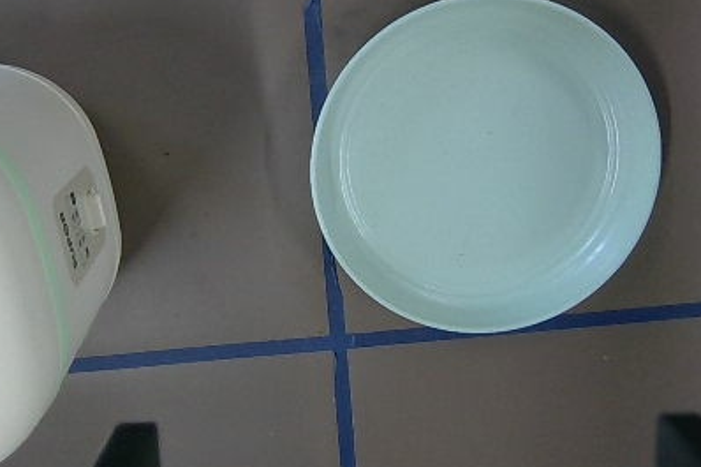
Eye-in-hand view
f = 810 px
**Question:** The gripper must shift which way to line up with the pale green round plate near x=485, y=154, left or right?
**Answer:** right

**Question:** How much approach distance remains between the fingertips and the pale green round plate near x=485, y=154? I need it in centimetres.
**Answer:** 32.1

